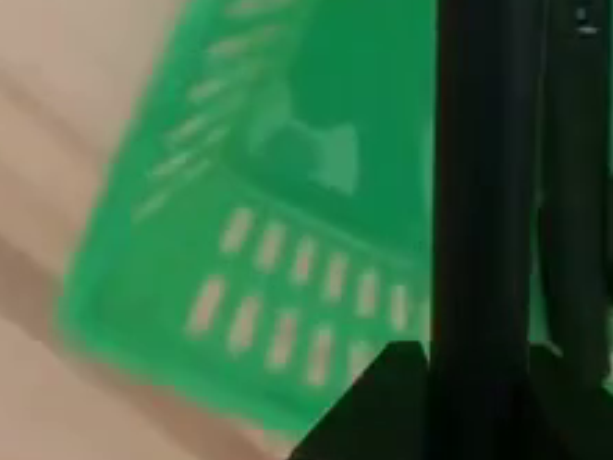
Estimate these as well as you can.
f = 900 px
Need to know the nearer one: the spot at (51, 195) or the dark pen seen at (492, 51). Going with the dark pen seen at (492, 51).
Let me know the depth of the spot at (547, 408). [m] I'd estimate 0.085 m.
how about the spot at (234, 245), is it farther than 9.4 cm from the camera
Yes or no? Yes
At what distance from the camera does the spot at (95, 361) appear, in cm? Its depth is about 20.5 cm.
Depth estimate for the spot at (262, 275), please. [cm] It's about 17.3 cm away.
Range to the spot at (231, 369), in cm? I'd estimate 14.5 cm.
